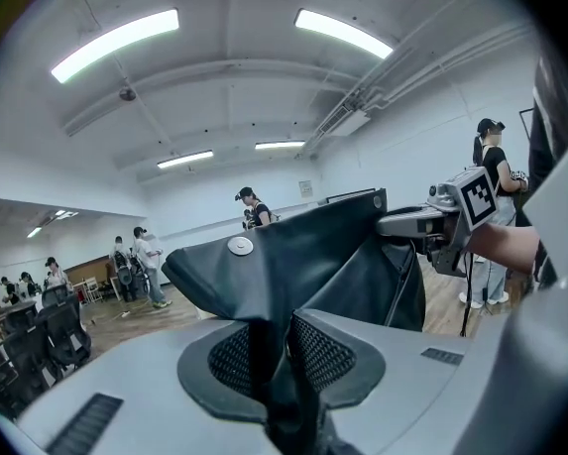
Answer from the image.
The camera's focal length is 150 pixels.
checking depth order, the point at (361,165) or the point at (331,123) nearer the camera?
The point at (331,123)
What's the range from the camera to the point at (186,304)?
7.7 feet
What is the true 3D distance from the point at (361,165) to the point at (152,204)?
19.8 feet
